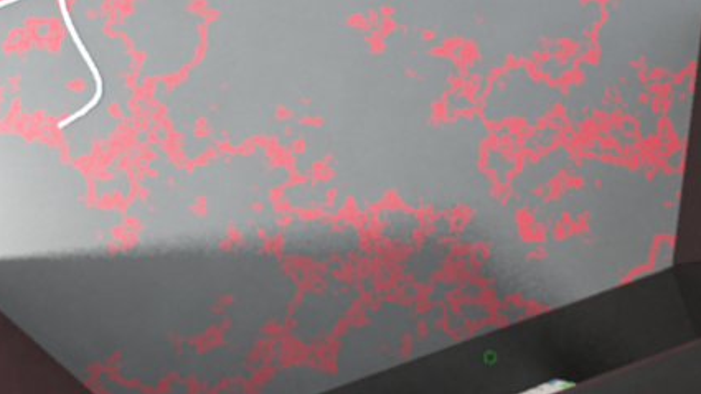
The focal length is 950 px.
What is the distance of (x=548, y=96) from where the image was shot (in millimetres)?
807

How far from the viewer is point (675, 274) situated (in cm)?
78.9

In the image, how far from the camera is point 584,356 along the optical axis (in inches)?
30.47

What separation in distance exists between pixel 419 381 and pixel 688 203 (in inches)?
10.44

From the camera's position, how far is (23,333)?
0.71m

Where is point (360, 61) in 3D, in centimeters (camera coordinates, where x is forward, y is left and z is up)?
(78.7, -0.8, 11.1)

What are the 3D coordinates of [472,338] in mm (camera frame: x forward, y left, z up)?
(769, -98, -115)

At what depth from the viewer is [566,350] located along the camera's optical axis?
0.77m

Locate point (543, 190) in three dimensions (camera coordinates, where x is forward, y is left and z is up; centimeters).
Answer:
(79.7, -15.9, 0.5)

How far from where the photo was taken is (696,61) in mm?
830

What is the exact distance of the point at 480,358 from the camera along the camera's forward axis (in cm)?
76.1

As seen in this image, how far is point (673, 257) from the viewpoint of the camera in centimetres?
80.2

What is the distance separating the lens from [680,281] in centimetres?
78.5
